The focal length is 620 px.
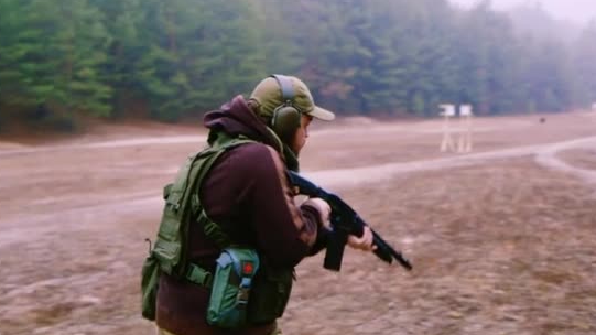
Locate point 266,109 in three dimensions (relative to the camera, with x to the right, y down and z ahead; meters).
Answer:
(-0.12, -0.22, 2.40)

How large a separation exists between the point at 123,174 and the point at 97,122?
1938 centimetres

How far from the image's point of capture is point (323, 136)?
33252 millimetres

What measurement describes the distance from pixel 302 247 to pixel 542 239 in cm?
584

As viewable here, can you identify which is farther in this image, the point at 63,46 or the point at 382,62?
the point at 382,62

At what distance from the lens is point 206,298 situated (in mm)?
2224

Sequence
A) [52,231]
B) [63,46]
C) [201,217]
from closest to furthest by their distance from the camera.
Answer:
[201,217] → [52,231] → [63,46]

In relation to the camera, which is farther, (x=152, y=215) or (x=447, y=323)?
(x=152, y=215)

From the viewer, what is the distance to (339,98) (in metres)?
51.3

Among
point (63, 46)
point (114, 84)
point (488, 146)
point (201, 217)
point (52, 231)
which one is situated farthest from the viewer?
point (114, 84)

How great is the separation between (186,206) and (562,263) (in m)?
5.16

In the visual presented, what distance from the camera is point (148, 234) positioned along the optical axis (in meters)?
8.89

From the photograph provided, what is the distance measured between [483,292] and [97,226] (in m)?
6.24

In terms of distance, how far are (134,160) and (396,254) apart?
18477mm

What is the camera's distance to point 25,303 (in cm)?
584

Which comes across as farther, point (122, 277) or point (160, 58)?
point (160, 58)

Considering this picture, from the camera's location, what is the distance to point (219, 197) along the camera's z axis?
2.15m

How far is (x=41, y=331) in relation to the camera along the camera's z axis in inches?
203

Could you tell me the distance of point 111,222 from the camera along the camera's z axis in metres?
10.00

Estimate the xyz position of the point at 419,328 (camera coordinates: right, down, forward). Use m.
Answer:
(0.96, 1.28, 4.97)

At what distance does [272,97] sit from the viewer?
2.40m

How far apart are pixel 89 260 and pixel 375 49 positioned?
50092 mm

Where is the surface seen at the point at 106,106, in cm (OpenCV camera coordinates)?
(-1015, -324, 3278)
